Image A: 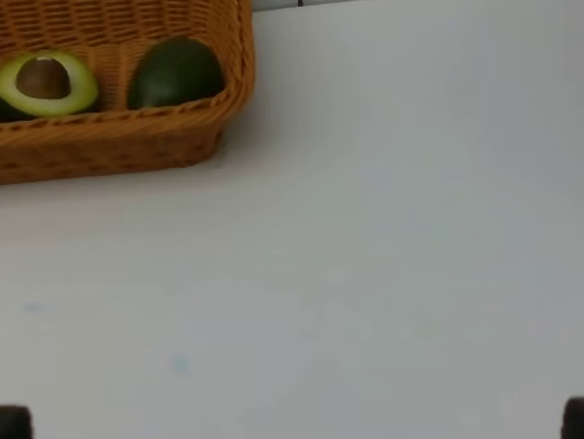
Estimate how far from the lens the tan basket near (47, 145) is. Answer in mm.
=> 474 mm
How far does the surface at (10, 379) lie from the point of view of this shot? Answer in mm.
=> 434 mm
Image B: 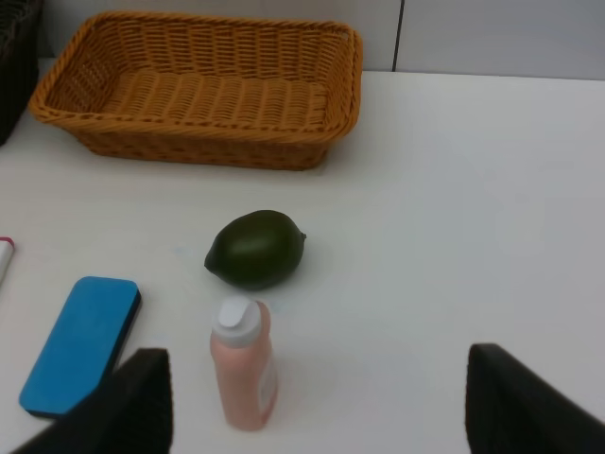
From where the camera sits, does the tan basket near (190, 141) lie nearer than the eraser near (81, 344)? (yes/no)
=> No
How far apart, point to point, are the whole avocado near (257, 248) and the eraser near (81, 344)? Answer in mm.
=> 138 mm
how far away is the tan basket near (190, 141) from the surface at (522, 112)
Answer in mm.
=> 339 mm
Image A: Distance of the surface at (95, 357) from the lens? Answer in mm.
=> 439 mm
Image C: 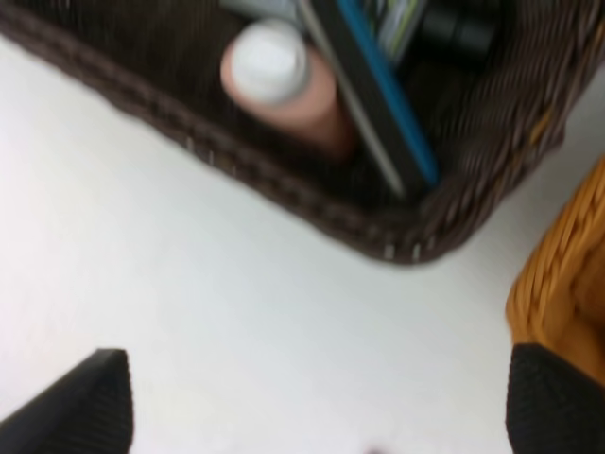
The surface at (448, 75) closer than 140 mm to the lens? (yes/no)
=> No
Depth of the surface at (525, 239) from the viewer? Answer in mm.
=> 317 mm
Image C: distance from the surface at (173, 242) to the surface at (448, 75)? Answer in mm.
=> 180 mm
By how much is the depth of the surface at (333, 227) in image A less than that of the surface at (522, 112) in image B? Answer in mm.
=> 98 mm
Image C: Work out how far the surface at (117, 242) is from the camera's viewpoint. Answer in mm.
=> 332 mm
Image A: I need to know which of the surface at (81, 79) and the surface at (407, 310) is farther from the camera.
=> The surface at (81, 79)
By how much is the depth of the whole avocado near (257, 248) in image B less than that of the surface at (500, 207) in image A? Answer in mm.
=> 72 mm
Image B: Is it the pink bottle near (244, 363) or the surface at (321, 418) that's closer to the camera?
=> The pink bottle near (244, 363)
